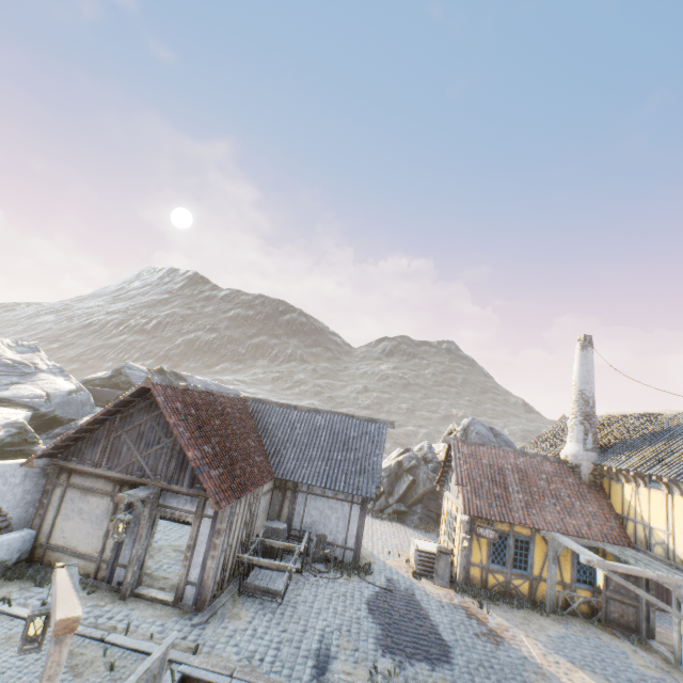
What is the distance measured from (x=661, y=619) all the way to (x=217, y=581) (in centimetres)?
1841

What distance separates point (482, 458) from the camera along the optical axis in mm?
16375

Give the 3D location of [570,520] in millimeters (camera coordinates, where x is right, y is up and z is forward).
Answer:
(9515, -7430, 14195)

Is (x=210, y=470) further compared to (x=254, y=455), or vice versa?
(x=254, y=455)

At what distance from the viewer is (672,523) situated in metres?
11.9

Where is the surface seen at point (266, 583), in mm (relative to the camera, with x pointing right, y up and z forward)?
(-2513, -8073, 11406)

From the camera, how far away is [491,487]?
1524 cm

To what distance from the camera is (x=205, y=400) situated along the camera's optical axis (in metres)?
12.8

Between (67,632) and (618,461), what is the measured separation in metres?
18.4

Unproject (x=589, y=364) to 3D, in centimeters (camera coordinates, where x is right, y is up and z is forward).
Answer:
(1252, -116, 1723)

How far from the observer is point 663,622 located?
46.6 feet

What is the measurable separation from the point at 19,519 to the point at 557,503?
64.7ft

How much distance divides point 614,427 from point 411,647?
15.4 meters

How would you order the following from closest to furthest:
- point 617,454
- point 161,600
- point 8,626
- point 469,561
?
1. point 8,626
2. point 161,600
3. point 469,561
4. point 617,454

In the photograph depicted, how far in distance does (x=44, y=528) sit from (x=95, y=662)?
4972 mm

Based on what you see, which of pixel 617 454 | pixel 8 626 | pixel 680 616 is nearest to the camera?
pixel 8 626

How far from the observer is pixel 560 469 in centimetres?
1627

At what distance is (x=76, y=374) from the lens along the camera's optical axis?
256 feet

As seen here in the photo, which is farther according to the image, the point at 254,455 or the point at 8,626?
the point at 254,455

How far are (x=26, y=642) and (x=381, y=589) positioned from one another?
11041 mm

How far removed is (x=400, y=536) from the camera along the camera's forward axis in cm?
1927

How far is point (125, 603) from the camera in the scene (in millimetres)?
9289

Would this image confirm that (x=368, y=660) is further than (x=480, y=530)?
No
